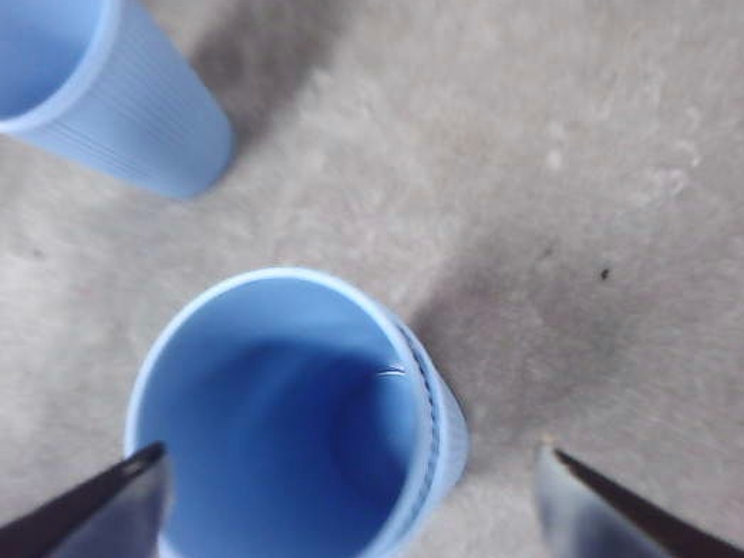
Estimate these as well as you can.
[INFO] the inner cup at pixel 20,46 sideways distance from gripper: left by 14 cm
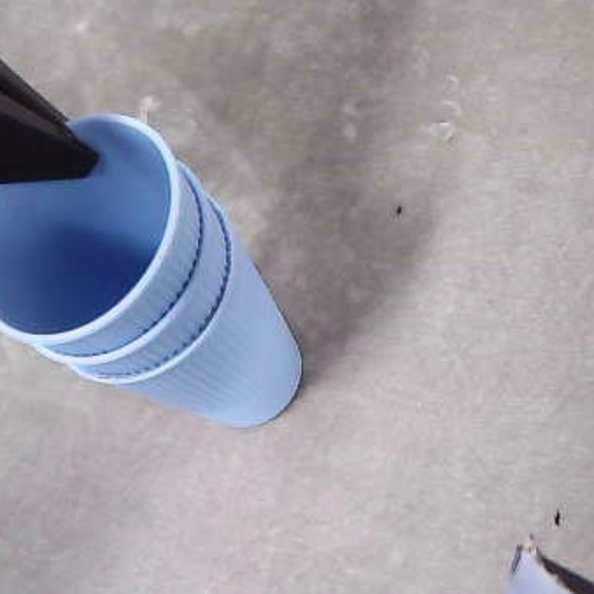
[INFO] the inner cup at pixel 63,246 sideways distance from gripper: left by 6 cm
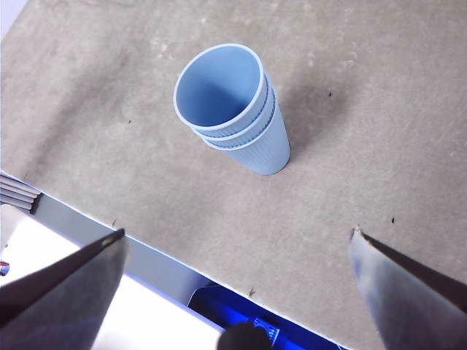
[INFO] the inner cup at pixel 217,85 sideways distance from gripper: left by 2 cm
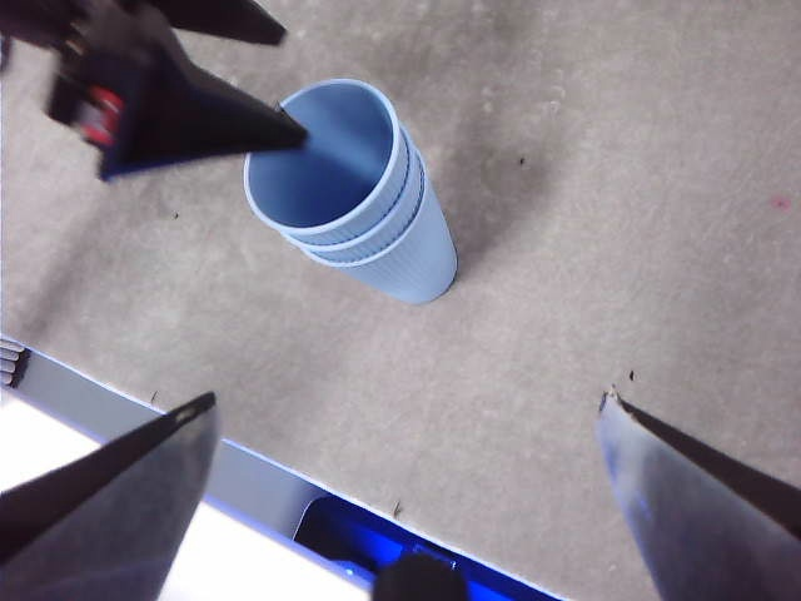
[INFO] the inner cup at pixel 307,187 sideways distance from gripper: left by 6 cm
